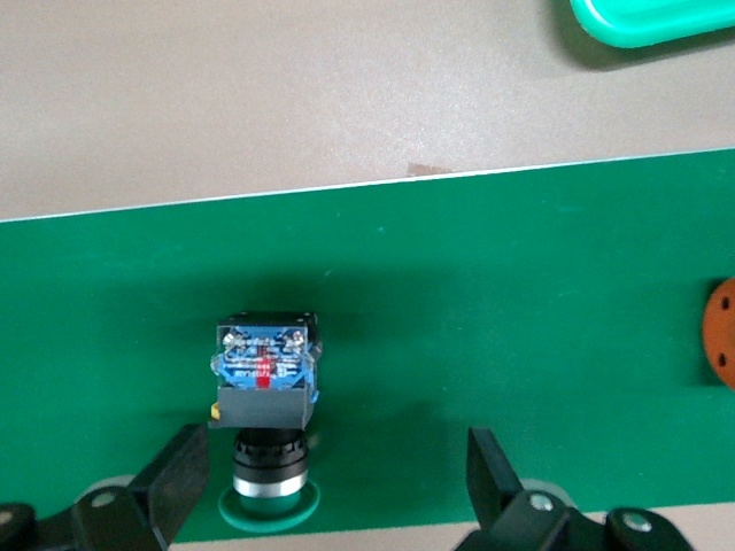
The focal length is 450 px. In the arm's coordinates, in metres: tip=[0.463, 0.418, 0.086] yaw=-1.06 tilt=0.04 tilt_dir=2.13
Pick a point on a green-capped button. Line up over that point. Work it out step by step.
Green-capped button: pixel (265, 402)
Spot straight below the gripper: (346, 412)
Offset right in the image ≈ -0.024 m
Offset up in the image ≈ 0.020 m
Image right, in the arm's axes = (cos(yaw), sin(yaw)) = (cos(-1.06), sin(-1.06)) = (0.489, -0.872)
Image up, in the arm's axes = (-sin(yaw), cos(yaw)) = (0.872, 0.489)
Move = offset right × image right + offset up × image up = -0.024 × (0.489, -0.872) + 0.020 × (0.872, 0.489) = (0.006, 0.031) m
Goal = tip + move = (0.463, 0.418) + (0.006, 0.031) = (0.469, 0.449) m
Length of the move = √(0.006² + 0.031²) = 0.032 m
Already lined up (within 0.02 m)? 0.032 ≥ 0.02, so no
